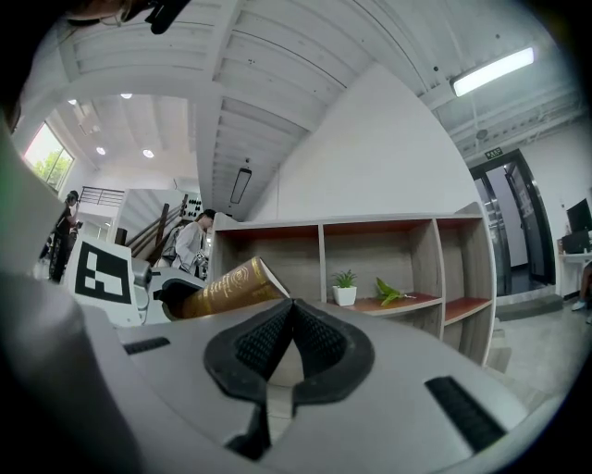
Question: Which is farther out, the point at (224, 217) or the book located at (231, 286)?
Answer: point at (224, 217)

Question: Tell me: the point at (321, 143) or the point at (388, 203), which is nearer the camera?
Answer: point at (388, 203)

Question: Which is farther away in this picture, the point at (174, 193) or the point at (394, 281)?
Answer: point at (174, 193)

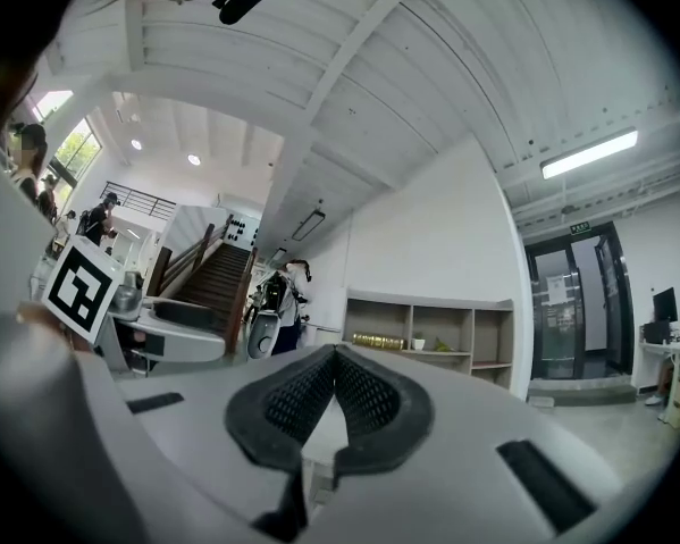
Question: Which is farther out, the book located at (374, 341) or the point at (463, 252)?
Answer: point at (463, 252)

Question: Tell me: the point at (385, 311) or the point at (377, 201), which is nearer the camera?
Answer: point at (385, 311)

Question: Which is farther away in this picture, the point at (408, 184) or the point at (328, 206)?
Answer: point at (328, 206)

